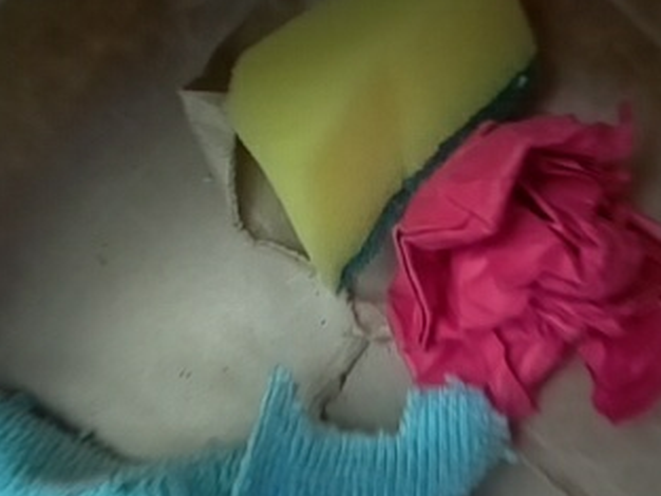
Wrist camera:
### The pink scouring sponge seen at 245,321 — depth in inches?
I can't see the pink scouring sponge here.

### Can you see a red paper?
Yes

### farther from camera: point 108,435 than point 486,199?
Yes

### What depth would a depth sensor at the camera report for point 303,355 in inches?
Around 6.0 inches.

### At which pixel can you see a yellow sponge, and how far away, in inches?
374,91, 4.6 inches

